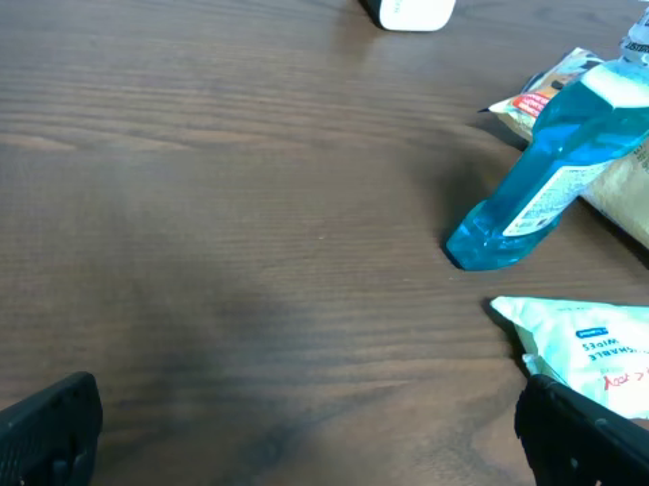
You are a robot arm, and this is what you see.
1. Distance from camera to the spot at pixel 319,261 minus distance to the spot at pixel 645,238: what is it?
-5.3 cm
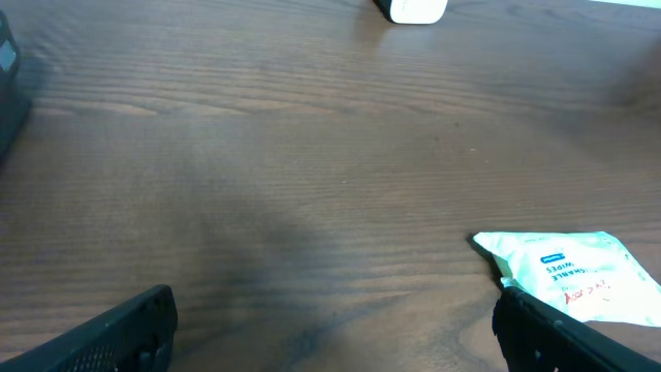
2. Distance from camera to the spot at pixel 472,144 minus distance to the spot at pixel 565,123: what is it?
-5.7 cm
